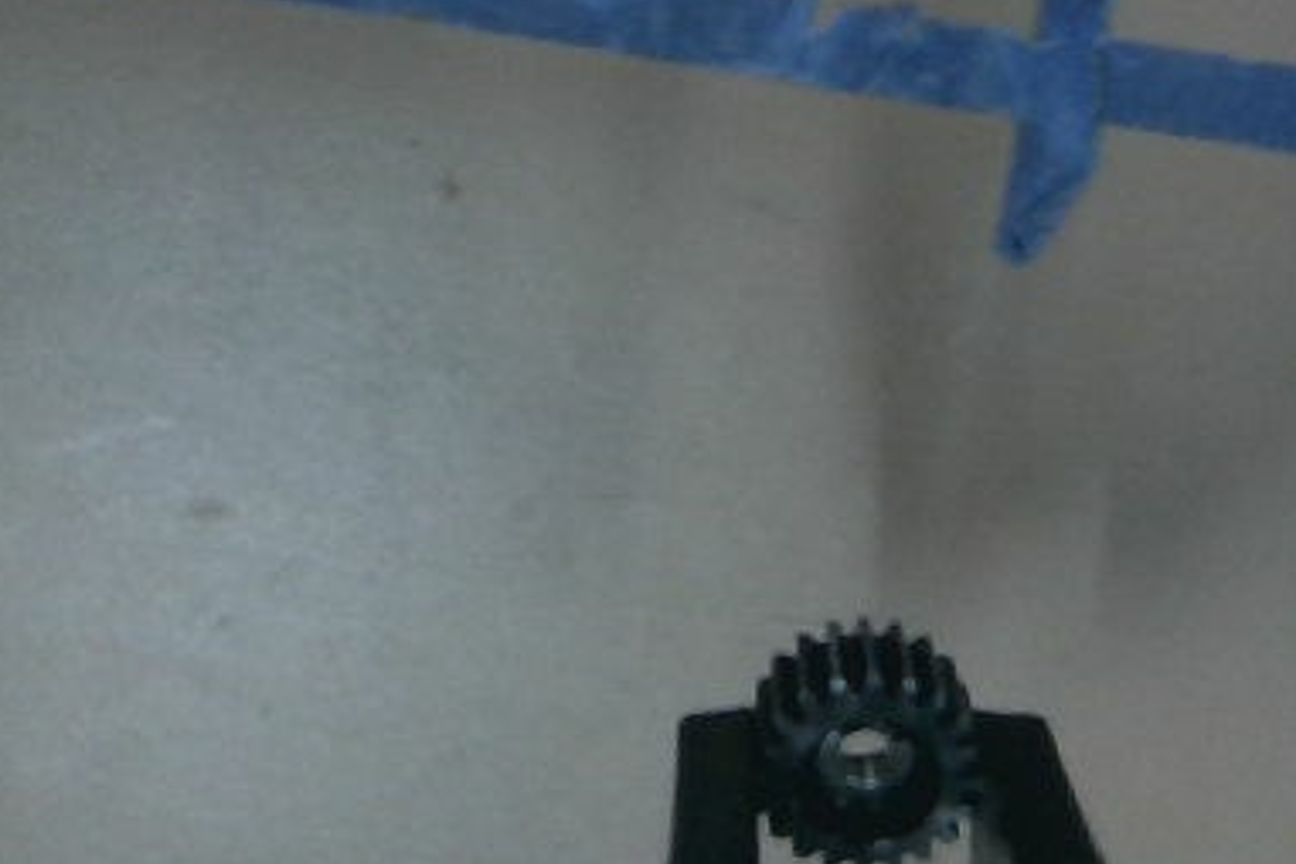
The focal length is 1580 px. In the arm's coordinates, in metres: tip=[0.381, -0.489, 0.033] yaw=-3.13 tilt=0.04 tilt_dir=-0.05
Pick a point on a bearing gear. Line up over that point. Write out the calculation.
Bearing gear: at (848, 743)
Spot straight below the gripper: (861, 814)
Error right in the picture ≈ -0.001 m
Error up in the picture ≈ 0.008 m
Picture right, in the arm's axes = (cos(yaw), sin(yaw)) = (cos(-3.13), sin(-3.13)) = (-1.000, -0.012)
Picture up, in the arm's axes = (-sin(yaw), cos(yaw)) = (0.012, -1.000)
Move = error right · picture right + error up · picture up = -0.001 · (-1.000, -0.012) + 0.008 · (0.012, -1.000) = (0.001, -0.008) m
New position = tip + move = (0.381, -0.489) + (0.001, -0.008) = (0.382, -0.497) m
Length of the move = √(0.001² + (-0.008)²) = 0.008 m
Already lined up (within 0.02 m)? 0.008 < 0.02, so yes
